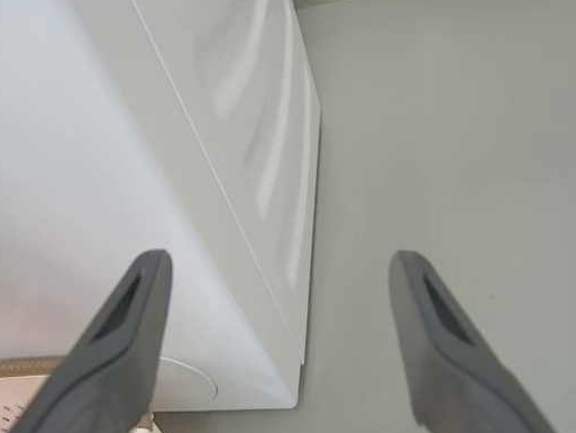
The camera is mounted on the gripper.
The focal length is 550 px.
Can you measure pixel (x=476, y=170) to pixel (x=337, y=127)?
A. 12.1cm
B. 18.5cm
B

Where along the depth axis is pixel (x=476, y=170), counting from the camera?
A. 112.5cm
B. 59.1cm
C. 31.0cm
B

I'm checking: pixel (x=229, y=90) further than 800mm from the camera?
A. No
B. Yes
A

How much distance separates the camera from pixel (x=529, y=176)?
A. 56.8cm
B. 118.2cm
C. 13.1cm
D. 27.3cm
A

